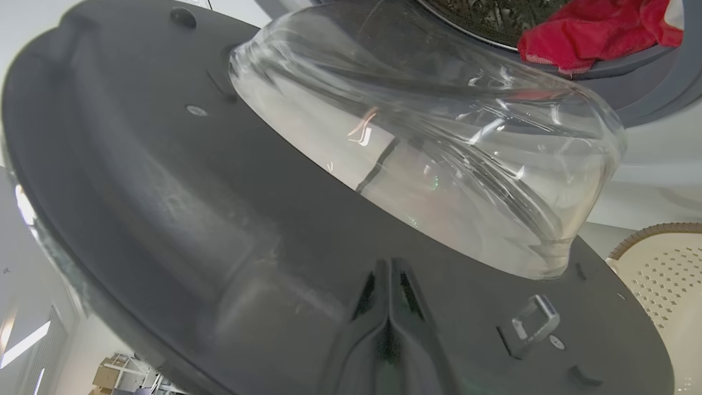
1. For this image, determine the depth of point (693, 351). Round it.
39 cm.
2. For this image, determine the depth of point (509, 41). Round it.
47 cm.
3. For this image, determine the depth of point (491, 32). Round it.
48 cm.
